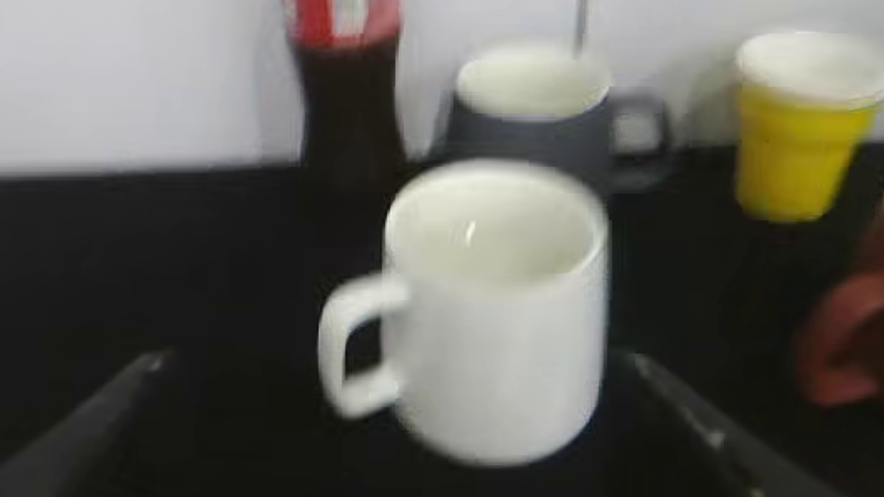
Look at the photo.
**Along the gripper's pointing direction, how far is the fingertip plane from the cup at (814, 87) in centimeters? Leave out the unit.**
31

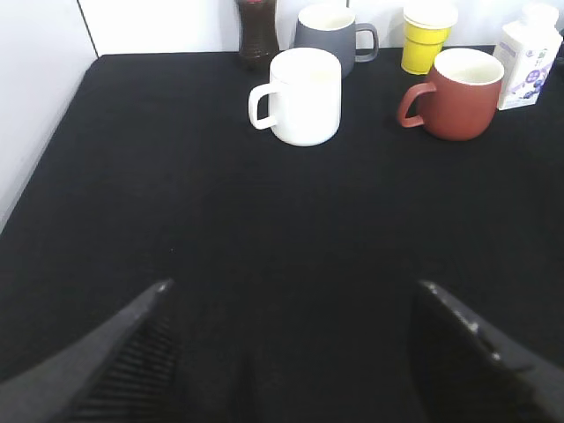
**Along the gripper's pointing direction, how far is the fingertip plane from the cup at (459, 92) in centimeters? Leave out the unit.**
39

